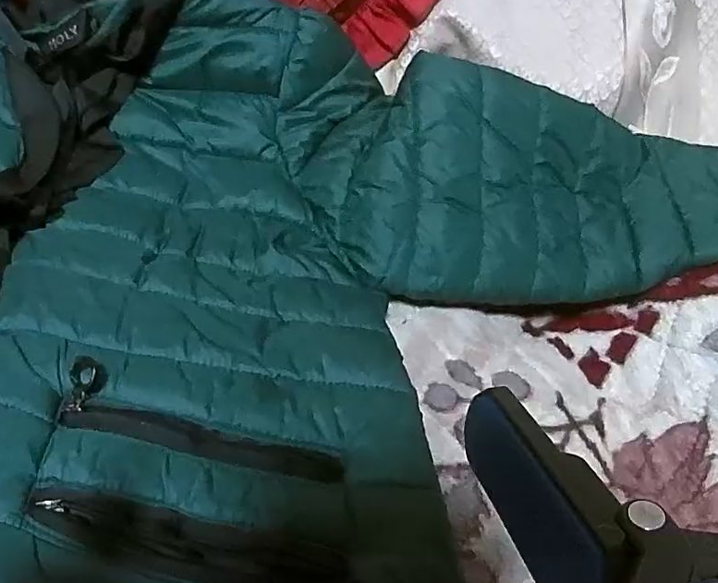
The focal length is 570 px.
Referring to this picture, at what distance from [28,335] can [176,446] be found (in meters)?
0.084

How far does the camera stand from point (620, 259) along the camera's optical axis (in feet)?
1.271

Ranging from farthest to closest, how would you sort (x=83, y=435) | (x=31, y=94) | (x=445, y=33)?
(x=445, y=33)
(x=31, y=94)
(x=83, y=435)

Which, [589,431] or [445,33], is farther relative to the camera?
[445,33]

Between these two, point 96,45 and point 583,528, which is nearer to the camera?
point 583,528

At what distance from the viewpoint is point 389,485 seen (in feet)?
0.730

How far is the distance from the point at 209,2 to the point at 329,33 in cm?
9.1

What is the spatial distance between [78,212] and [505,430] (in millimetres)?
290

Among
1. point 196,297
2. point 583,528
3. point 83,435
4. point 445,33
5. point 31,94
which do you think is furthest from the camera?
point 445,33

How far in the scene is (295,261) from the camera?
1.096 feet

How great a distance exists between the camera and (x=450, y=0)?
1.432 feet

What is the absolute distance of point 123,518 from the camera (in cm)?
17.4

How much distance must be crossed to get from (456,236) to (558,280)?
83 mm

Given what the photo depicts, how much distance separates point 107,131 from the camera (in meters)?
0.356

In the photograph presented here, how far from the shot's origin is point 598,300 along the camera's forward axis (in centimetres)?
38.9

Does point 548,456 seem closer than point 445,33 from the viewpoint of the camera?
Yes

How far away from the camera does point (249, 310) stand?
0.925ft

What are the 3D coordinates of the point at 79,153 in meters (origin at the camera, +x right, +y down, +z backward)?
(-0.184, -0.091, -0.339)

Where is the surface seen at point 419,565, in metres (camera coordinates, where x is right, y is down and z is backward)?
(0.028, 0.104, -0.200)

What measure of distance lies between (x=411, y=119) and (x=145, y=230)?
7.37 inches

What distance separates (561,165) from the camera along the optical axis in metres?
0.401

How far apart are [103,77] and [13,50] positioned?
0.087 metres

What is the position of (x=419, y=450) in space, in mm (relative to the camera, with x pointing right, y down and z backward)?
(28, 68, -240)
